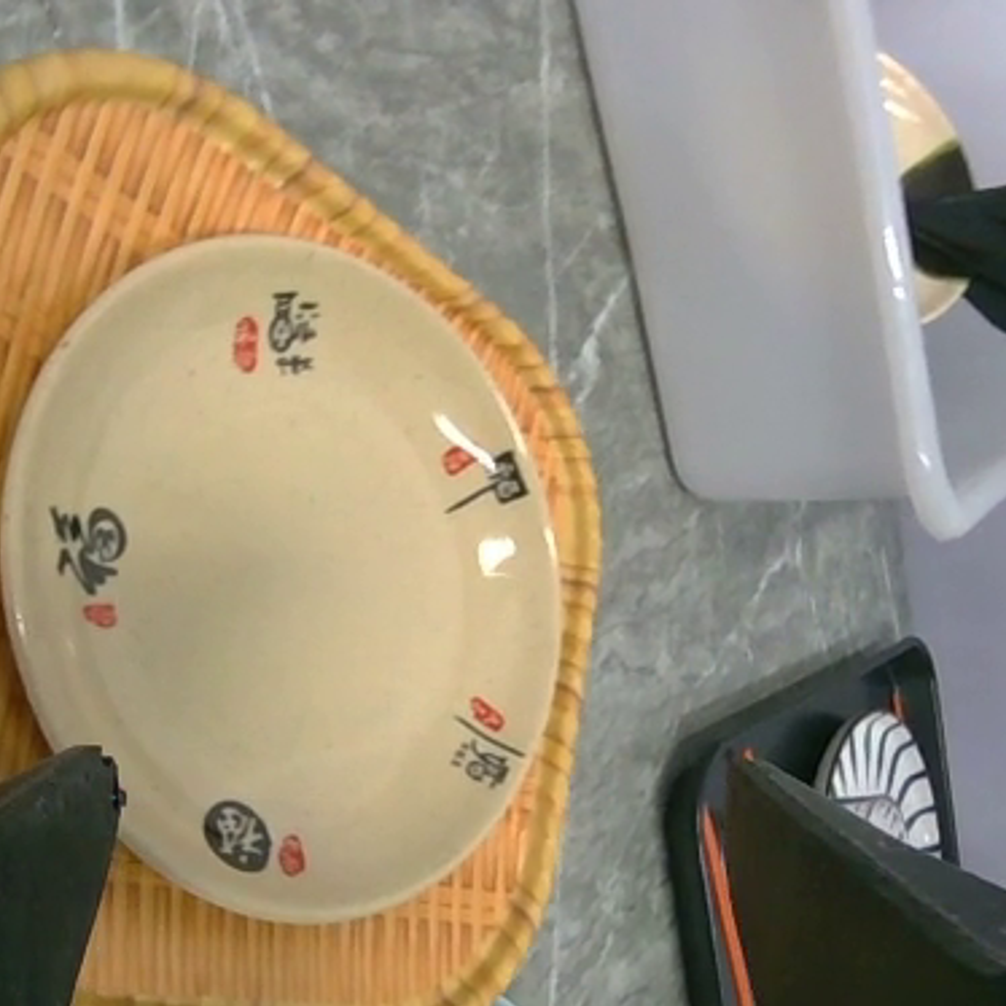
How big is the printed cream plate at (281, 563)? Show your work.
True size ≈ 14.7 cm
Edges: (209, 240), (351, 917)
Apparent size = √((351 - 209)² + (917 - 240)²) = 692 px
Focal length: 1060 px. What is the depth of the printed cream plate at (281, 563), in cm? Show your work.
Depth = focal length × true size / apparent size = 1060 × 14.7 / 692 = 22.5 cm
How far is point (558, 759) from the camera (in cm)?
29.0
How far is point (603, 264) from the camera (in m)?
0.465
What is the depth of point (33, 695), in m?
0.184
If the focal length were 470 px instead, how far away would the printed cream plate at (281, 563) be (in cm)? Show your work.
Depth = focal length × true size / apparent size = 470 × 14.7 / 692 = 10.0 cm
